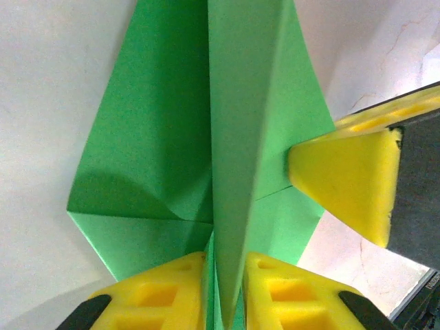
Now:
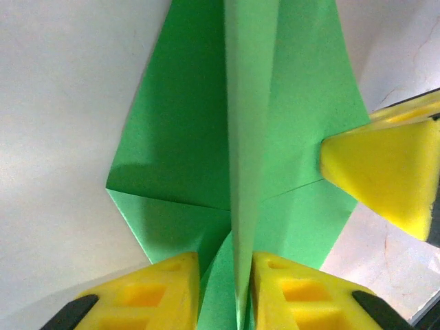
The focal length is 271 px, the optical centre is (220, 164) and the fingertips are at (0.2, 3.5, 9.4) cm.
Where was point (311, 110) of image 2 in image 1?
[278, 118]
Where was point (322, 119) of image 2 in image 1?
[289, 126]
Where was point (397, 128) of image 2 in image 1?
[357, 137]
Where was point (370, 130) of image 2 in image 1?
[333, 138]
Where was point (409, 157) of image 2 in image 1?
[368, 166]
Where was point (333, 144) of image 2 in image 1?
[300, 151]
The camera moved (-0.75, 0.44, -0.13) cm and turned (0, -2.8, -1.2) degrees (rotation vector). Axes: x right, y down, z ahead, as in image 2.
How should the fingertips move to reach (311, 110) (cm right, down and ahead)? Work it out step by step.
Match in image 1: (278, 118)
Lens distortion: small
Corrected for the turn = (278, 118) rotated by (0, 2.8, 1.2) degrees = (293, 119)
Parallax in x = 293 - 311 = -18 px
Pixels from centre = 293 - 220 = 73 px
Depth = (focal length * move right - pixels from centre * move ahead) / parallax = (271 * (-0.75) - 73 * (-0.13)) / (-18) = (-203.25 - (-9.49)) / (-18) = -193.76 / (-18) = 10.8 cm
Right of the camera = (x - centre x) * depth / focal length = (311 - 220) * 10.8 / 271 = 3.6 cm
Down from the camera = (y - centre y) * depth / focal length = (110 - 164) * 10.8 / 271 = -2.2 cm
From the fingertips = (right, down, depth) - fingertips = (3.6, -2.2, 10.8) - (0.2, 3.5, 9.4) = (3.4, -5.7, 1.4) cm
Between the fingers? no
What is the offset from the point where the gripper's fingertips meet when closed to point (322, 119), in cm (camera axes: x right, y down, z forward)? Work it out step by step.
Match in image 1: (289, 126)
Lens distortion: small
Corrected for the turn = (289, 126) rotated by (0, 2.8, 1.2) degrees = (304, 127)
Parallax in x = 304 - 322 = -18 px
Pixels from centre = 304 - 220 = 84 px
Depth = (focal length * move right - pixels from centre * move ahead) / parallax = (271 * (-0.75) - 84 * (-0.13)) / (-18) = (-203.25 - (-10.92)) / (-18) = -192.33 / (-18) = 10.7 cm
Right of the camera = (x - centre x) * depth / focal length = (322 - 220) * 10.7 / 271 = 4.0 cm
Down from the camera = (y - centre y) * depth / focal length = (119 - 164) * 10.7 / 271 = -1.8 cm
From the fingertips = (right, down, depth) - fingertips = (4.0, -1.8, 10.7) - (0.2, 3.5, 9.4) = (3.8, -5.3, 1.3) cm
Between the fingers? no
